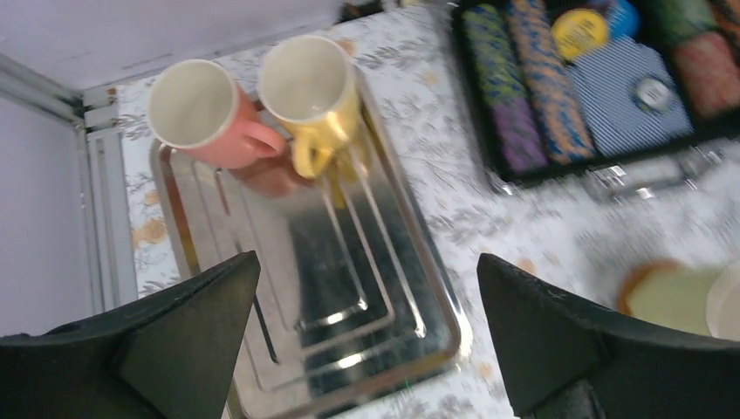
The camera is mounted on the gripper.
Prompt: Fingertips to the pink cup near (202, 111): how far? Reply in plain English.
Response: Close to 280 mm.

Prompt: Fingertips to the silver tray near (358, 329): how far? Reply in plain English.
Response: Close to 246 mm.

Prompt: Fingertips to the yellow cup near (306, 83): how far? Reply in plain English.
Response: Close to 249 mm.

